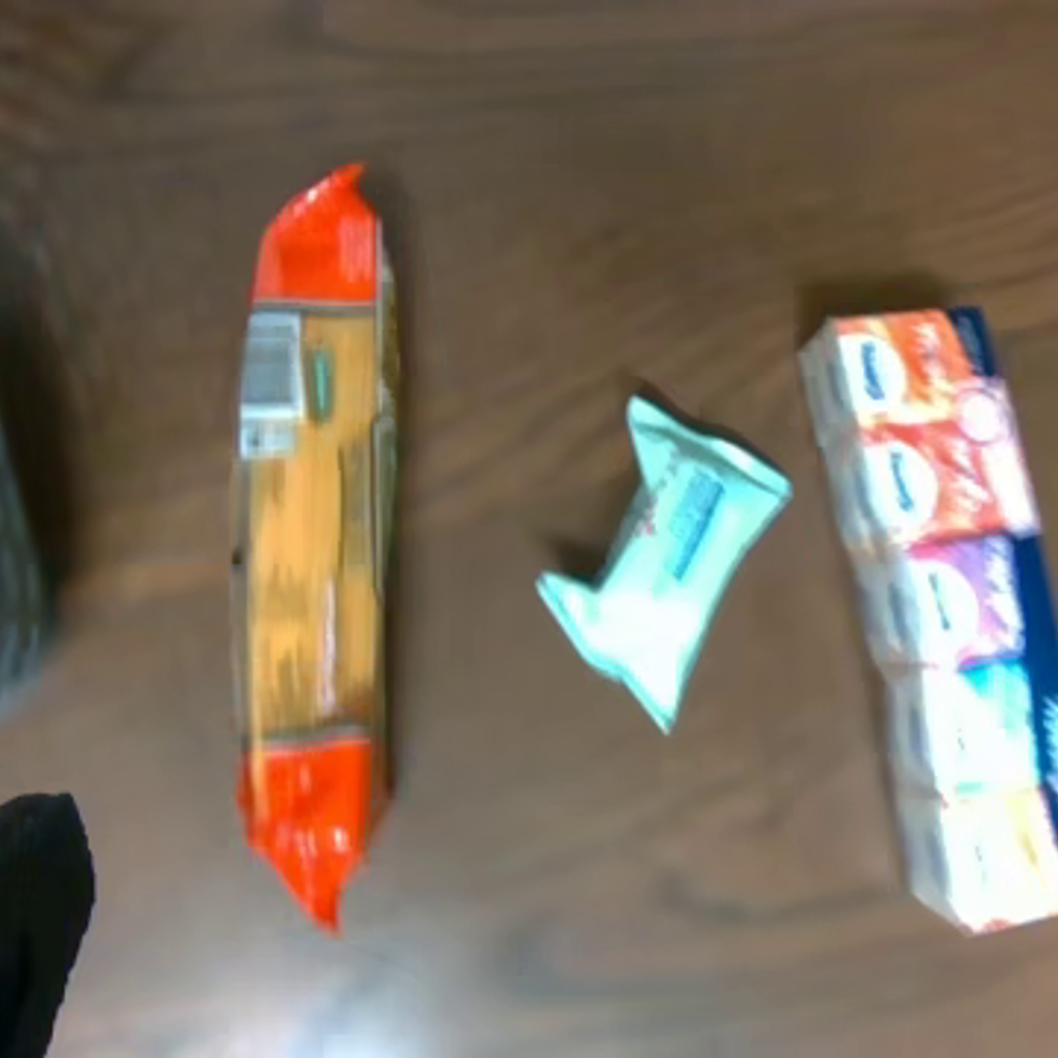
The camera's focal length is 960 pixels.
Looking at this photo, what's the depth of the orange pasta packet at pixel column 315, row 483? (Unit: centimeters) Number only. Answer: 40.0
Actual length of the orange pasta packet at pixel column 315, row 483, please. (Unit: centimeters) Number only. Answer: 29.0
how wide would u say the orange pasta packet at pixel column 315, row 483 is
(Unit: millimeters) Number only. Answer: 62
